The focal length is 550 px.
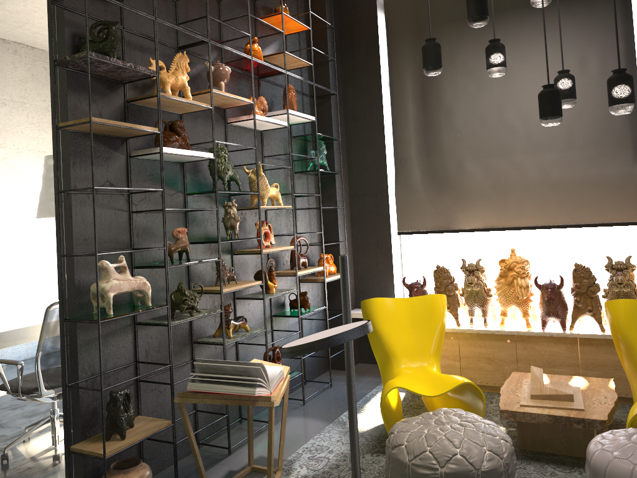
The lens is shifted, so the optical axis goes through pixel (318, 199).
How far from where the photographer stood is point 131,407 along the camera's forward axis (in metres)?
3.01

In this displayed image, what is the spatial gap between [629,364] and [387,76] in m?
3.51

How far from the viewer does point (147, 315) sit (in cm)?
339

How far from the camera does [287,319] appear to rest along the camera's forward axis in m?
4.84

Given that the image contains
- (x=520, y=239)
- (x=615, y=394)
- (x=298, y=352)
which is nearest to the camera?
(x=298, y=352)

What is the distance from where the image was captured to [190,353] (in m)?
3.71

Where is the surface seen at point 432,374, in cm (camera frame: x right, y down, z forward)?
(79, 121, 380)

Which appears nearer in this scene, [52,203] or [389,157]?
[52,203]

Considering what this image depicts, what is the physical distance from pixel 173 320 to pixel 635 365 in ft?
9.24

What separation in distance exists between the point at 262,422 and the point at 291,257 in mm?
1325

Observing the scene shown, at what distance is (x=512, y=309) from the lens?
184 inches

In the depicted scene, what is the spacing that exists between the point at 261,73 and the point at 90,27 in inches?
69.5

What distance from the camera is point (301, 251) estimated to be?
490cm

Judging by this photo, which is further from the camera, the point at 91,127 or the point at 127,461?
the point at 127,461

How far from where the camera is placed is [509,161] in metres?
5.01

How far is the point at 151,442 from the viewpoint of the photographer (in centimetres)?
335

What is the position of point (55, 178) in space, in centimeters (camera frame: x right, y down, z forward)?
(-142, -11, 296)

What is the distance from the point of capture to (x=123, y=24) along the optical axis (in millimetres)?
3370

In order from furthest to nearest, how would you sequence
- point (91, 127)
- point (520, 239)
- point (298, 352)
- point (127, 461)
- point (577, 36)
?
1. point (520, 239)
2. point (577, 36)
3. point (127, 461)
4. point (91, 127)
5. point (298, 352)

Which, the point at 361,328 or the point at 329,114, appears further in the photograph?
the point at 329,114

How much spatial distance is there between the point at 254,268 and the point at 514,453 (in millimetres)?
2333

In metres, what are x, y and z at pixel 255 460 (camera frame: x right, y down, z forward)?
(-0.40, 1.66, 3.49)

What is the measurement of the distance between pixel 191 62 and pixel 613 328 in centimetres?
333
